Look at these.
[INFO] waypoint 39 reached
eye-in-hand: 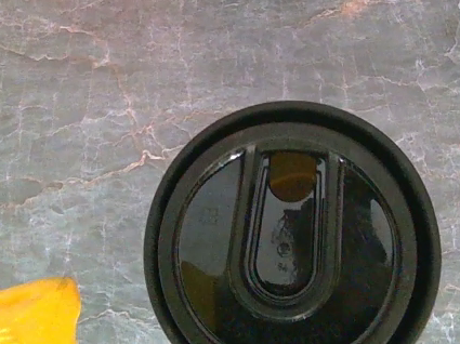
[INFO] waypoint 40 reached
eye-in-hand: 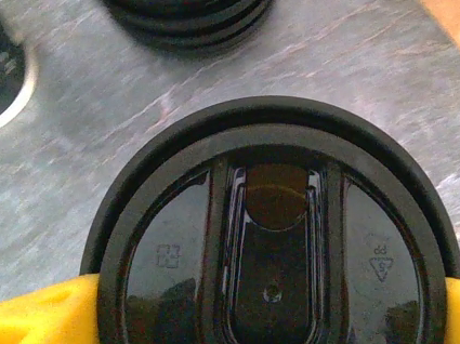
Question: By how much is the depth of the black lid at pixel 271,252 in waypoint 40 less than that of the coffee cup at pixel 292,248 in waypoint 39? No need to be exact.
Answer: 3 centimeters

